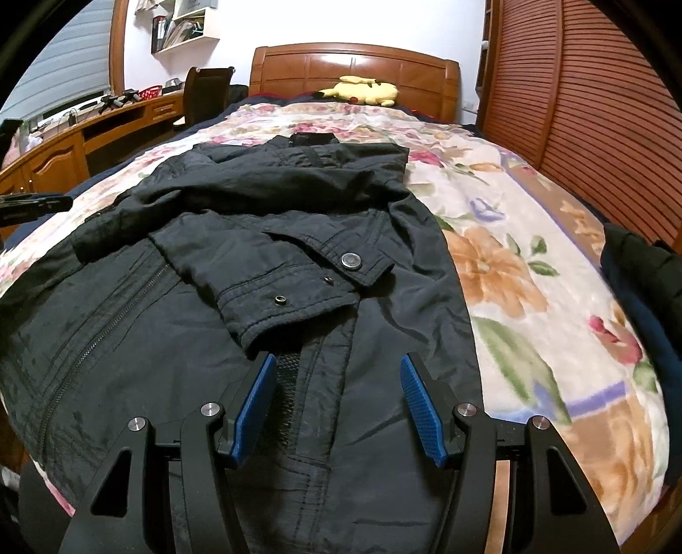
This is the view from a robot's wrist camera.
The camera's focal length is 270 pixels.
<question>Give the depth of the floral blanket at pixel 504,272 relative to the camera. Tell me briefly.</question>
<answer>In this image, the depth of the floral blanket at pixel 504,272 is roughly 23.2cm.</answer>
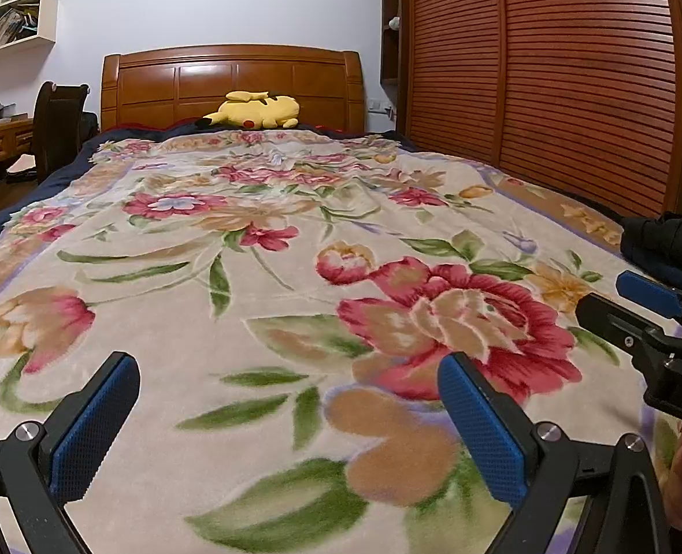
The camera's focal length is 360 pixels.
<question>Give the depth of the wooden headboard at pixel 232,86 relative to the camera. Tell me briefly.</question>
<answer>In this image, the depth of the wooden headboard at pixel 232,86 is roughly 152.9cm.</answer>
